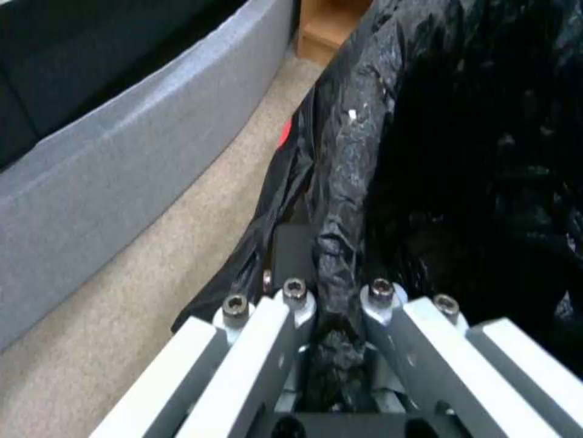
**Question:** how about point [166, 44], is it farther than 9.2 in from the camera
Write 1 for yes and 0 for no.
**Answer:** 1

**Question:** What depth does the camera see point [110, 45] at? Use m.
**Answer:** About 0.409 m

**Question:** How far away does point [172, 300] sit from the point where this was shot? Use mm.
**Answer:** About 489 mm

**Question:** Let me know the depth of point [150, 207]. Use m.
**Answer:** About 0.535 m

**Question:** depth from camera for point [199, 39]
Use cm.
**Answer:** About 54.7 cm

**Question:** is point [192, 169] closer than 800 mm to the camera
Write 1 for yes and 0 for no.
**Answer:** 1

